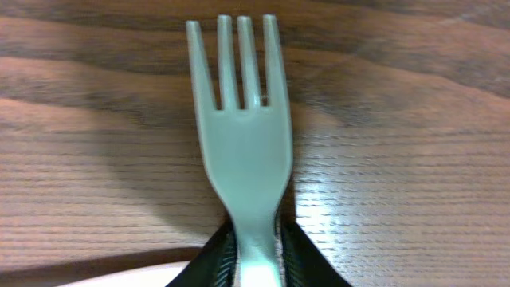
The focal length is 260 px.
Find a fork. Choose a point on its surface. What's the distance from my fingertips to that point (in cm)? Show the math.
Where the fingertips would meet: pixel (254, 235), depth ≈ 9.5 cm
Fork: pixel (245, 135), depth ≈ 7.2 cm
Forward = object depth - fingertip depth = 7.2 - 9.5 = -2.3 cm
Right of the fingertips ≈ -0.2 cm
Down from the fingertips ≈ -3.6 cm
Total distance = √(forward² + right² + down²) = √((-2.3)² + (-0.2)² + (-3.6)²) = 4.3 cm
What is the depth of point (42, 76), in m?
0.070
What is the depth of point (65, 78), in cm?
7.1
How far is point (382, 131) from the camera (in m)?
0.080
